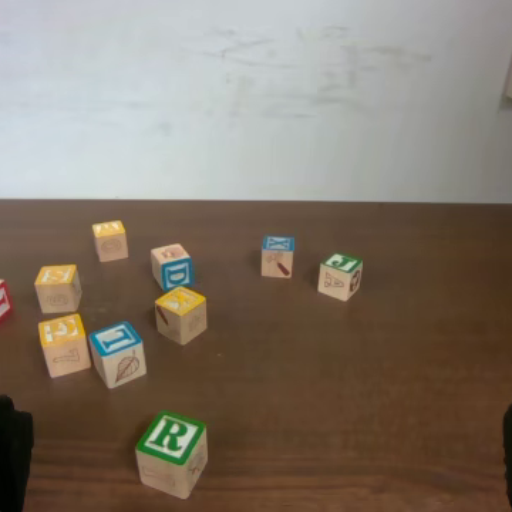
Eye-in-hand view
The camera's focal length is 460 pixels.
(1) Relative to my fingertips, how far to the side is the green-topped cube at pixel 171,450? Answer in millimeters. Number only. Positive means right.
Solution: -41
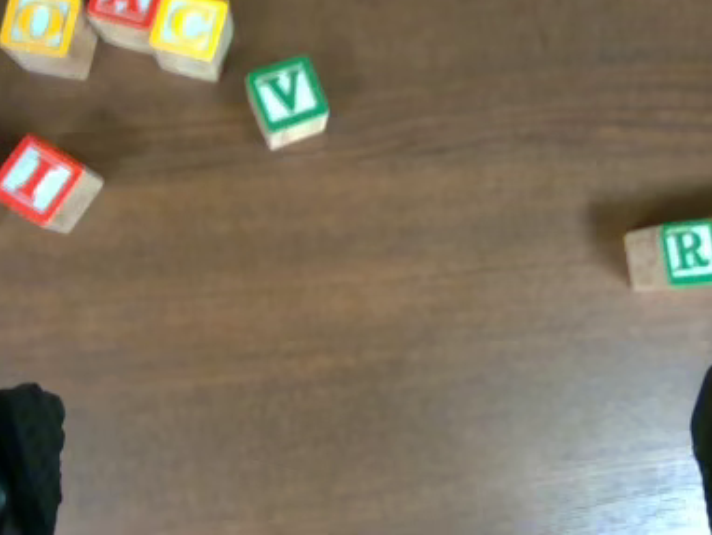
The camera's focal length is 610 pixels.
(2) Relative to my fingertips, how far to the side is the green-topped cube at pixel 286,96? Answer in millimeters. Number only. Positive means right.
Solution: -33
